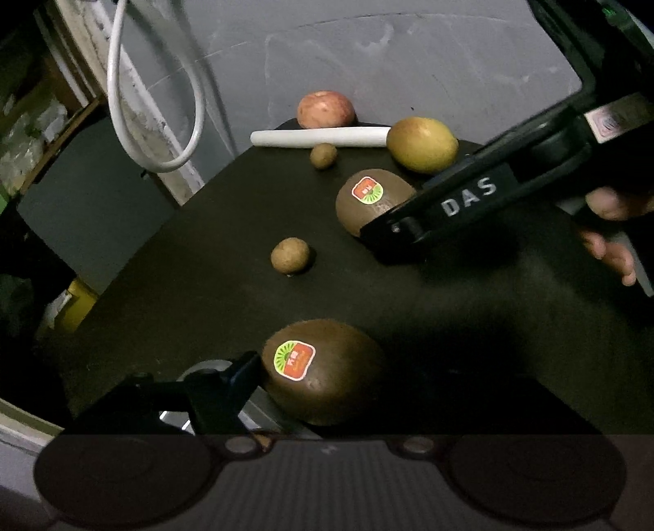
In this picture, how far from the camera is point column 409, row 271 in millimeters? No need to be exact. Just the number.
205
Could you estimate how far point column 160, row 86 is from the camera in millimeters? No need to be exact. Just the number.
415
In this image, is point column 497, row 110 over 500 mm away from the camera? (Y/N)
N
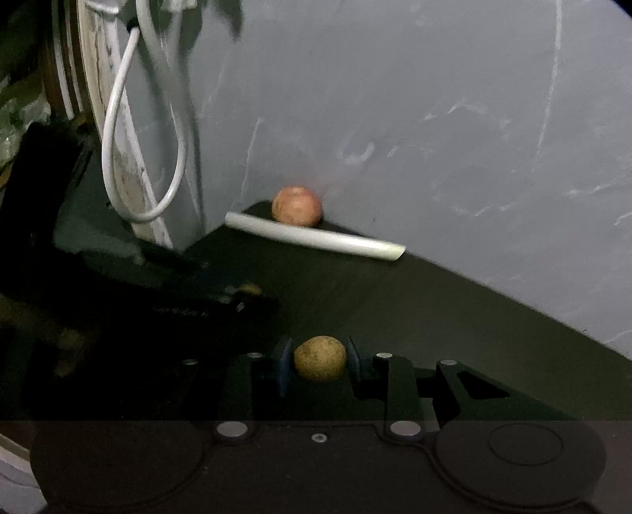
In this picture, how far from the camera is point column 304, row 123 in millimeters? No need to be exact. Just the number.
351
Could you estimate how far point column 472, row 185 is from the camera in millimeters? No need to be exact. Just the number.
276
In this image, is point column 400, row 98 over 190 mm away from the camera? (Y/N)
Y
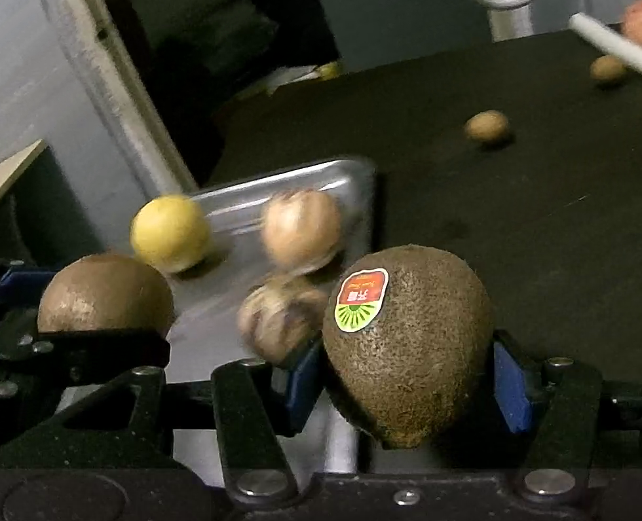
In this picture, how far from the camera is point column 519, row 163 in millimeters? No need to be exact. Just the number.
311
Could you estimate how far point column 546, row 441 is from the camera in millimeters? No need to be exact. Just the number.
65
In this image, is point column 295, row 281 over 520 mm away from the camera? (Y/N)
N
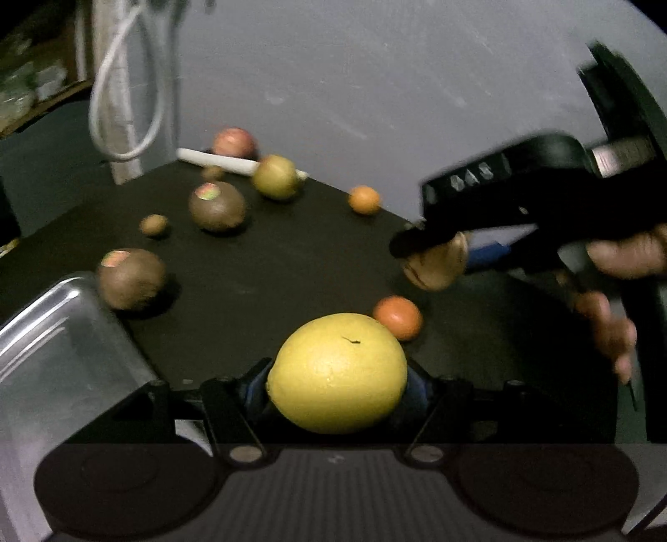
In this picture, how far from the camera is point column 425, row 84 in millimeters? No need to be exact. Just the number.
256
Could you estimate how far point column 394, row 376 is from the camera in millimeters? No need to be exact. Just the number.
119
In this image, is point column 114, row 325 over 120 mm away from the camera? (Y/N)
Y
